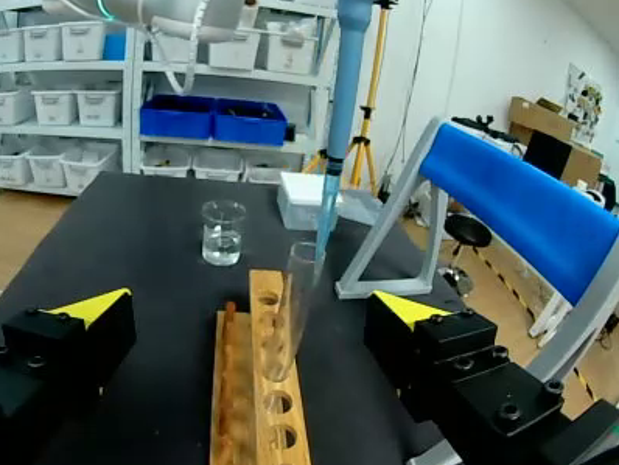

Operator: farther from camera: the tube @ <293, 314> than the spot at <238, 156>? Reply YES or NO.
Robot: NO
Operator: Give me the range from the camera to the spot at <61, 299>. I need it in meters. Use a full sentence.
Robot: As far as I can tell, the spot at <61, 299> is 0.332 m from the camera.
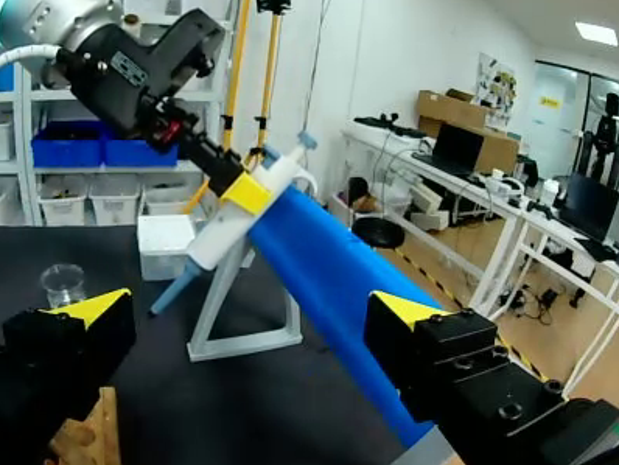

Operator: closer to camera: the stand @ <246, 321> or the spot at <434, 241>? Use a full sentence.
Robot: In the depth comparison of the stand @ <246, 321> and the spot at <434, 241>, the closer one is the stand @ <246, 321>.
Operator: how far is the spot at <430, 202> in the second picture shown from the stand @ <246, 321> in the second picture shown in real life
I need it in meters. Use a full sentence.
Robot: Measured in 3D, the distance from the stand @ <246, 321> in the second picture shown to the spot at <430, 202> in the second picture shown is 2.652 m.
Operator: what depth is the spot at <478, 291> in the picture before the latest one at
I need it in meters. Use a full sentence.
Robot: The range from the camera to the spot at <478, 291> in the picture before the latest one is 1.887 m.
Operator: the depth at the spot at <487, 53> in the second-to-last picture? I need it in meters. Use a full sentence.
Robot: Measured from the camera, the spot at <487, 53> in the second-to-last picture is 2.418 m away.
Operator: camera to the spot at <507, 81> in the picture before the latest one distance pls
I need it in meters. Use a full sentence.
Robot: The spot at <507, 81> in the picture before the latest one sits 2.609 m from the camera.
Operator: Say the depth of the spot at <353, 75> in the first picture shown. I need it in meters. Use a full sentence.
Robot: Along the camera's viewing axis, the spot at <353, 75> in the first picture shown is 0.136 m out.
